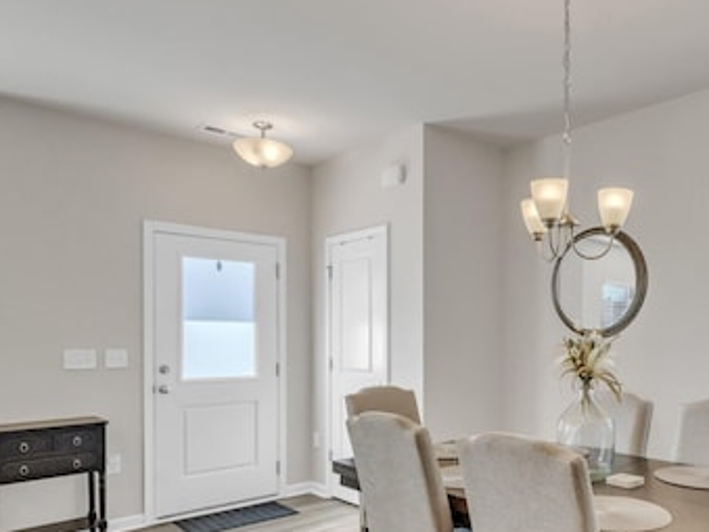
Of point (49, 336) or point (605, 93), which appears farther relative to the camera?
point (49, 336)

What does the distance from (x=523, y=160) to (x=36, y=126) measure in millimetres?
3113

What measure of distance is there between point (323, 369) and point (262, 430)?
658 millimetres

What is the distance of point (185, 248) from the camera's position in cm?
475

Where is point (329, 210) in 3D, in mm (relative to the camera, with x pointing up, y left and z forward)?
(422, 164, 5099)

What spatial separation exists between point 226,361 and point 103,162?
61.5 inches

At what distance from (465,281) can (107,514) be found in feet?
9.32

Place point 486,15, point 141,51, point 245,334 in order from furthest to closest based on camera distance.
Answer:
point 245,334, point 141,51, point 486,15

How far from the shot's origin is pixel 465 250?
4249 mm

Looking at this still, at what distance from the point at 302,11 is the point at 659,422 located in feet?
9.32

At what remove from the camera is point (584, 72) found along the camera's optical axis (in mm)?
3213

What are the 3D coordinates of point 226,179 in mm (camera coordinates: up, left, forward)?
(621, 902, 4974)

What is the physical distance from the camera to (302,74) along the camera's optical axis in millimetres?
3552

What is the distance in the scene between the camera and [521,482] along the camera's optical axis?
5.02ft

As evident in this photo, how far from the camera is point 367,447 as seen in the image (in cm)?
214

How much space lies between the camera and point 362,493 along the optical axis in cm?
231

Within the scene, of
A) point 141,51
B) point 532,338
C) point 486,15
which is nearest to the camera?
point 486,15

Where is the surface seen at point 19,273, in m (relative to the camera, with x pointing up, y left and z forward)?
(-0.08, 1.97, 4.21)

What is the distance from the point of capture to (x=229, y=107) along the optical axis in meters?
4.14

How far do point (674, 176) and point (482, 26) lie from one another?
149 cm

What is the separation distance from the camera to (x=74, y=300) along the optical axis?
4.36 meters

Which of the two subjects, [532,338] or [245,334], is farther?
[245,334]

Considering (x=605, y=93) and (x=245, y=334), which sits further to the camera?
(x=245, y=334)
